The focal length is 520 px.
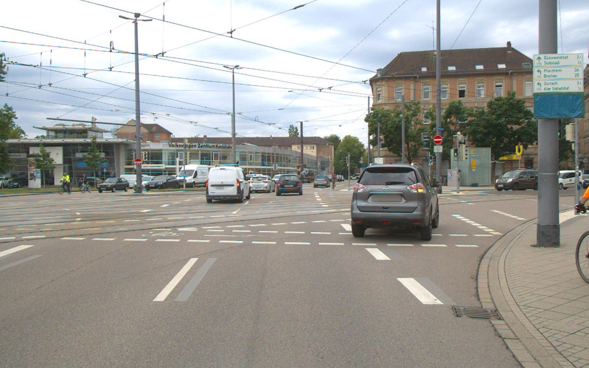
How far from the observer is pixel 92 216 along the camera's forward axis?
57.5ft

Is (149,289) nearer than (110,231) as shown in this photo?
Yes

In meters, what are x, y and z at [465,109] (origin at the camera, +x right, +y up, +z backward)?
(23.29, 9.66, -70.27)

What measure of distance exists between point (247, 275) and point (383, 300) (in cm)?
221

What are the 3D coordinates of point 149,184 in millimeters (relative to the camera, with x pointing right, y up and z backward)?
(-14058, -68, -50214)

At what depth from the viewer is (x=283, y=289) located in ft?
22.6

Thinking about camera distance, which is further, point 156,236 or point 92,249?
point 156,236

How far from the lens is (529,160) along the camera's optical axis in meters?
75.4

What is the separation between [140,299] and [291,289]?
190 cm

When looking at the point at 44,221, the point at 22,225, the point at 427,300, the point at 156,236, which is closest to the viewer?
the point at 427,300

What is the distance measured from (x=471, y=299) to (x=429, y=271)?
1713 mm

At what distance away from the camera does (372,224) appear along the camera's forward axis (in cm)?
1112

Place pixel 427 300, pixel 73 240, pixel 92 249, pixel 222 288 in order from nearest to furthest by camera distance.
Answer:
pixel 427 300 → pixel 222 288 → pixel 92 249 → pixel 73 240

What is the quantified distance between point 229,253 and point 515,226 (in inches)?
359

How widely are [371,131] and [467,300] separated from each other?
63966 millimetres

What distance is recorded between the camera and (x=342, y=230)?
43.7 feet

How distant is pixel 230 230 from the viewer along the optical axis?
12.7m

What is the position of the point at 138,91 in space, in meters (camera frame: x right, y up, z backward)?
(-12.79, 7.27, -42.42)

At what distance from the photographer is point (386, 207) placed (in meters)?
11.0

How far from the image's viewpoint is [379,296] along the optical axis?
646 centimetres

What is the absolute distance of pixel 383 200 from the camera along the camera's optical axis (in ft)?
35.7

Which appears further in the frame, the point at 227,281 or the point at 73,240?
the point at 73,240

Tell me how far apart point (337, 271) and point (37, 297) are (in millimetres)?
4164
